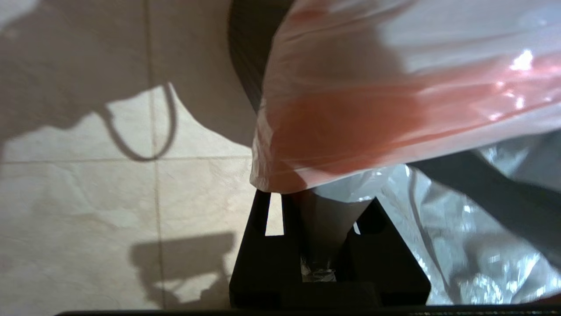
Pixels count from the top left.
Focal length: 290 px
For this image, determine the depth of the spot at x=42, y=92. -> 10.9 inches
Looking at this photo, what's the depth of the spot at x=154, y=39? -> 11.2 inches
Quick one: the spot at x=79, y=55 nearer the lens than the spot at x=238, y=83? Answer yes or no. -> yes
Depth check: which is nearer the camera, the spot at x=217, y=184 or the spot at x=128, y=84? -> the spot at x=128, y=84
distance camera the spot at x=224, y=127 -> 14.0 inches
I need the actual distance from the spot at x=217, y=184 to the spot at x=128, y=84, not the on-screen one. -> 6.5 inches
